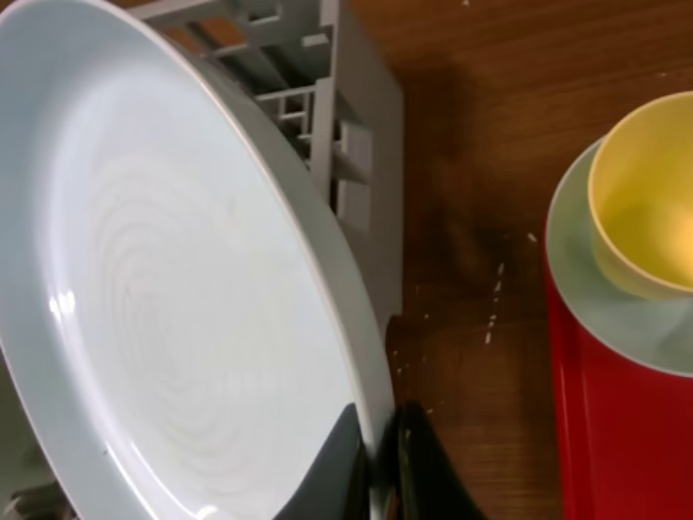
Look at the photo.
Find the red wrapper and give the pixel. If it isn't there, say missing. missing
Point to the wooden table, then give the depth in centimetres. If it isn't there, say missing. [494, 309], 26.5cm
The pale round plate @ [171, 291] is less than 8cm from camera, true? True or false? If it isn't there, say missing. False
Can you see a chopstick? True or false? False
